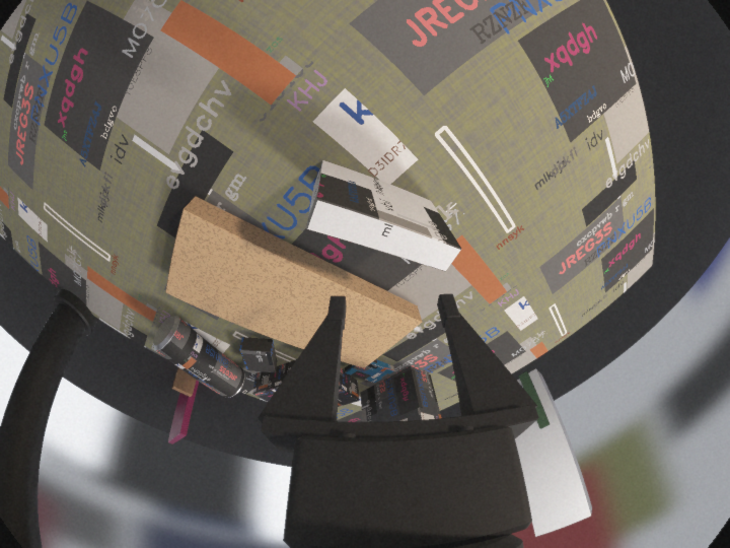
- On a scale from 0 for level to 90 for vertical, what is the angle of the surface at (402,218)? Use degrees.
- About 90 deg.
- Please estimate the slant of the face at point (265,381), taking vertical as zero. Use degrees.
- About 0 deg.
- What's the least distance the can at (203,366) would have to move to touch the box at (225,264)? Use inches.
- About 2.0 inches.
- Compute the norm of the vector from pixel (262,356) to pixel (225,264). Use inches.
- About 5.9 inches.
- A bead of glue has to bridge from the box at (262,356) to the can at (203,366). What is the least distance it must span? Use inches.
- About 0.5 inches.
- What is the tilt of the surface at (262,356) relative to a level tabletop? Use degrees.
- About 1 deg.
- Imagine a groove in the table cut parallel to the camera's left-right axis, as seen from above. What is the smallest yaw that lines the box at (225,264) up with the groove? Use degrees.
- About 36 deg.
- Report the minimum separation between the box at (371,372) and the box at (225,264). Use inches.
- About 0.2 inches.
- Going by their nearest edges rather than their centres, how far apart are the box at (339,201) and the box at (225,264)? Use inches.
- About 2.4 inches.
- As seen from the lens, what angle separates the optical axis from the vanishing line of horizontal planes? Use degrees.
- About 50 deg.
